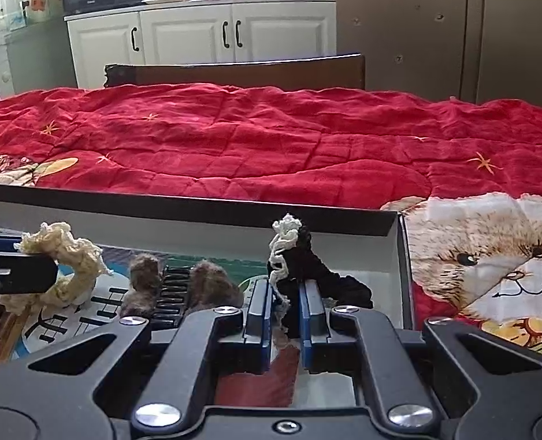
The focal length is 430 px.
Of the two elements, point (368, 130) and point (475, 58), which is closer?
point (368, 130)

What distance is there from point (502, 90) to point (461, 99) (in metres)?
0.136

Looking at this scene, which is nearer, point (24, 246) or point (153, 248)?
point (24, 246)

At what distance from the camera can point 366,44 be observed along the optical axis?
3.943 feet

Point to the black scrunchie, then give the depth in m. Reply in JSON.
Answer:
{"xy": [318, 273], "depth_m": 0.129}

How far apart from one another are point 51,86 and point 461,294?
228.3cm

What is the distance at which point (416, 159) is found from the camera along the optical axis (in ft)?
1.149

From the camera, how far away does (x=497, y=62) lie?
110.0 cm

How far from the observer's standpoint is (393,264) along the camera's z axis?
0.704ft

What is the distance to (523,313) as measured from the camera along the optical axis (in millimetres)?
198

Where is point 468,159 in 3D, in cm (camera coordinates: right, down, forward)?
(16.9, -5.0, 33.9)

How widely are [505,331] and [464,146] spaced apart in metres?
0.220

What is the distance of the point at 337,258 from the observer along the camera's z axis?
0.235 meters

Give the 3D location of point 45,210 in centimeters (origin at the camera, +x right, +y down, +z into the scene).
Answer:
(-15.6, -0.4, 27.0)

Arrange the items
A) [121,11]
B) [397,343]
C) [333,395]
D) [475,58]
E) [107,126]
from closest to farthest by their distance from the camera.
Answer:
1. [397,343]
2. [333,395]
3. [107,126]
4. [475,58]
5. [121,11]

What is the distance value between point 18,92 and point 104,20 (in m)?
0.557

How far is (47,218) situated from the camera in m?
0.270

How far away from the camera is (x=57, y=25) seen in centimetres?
190.6
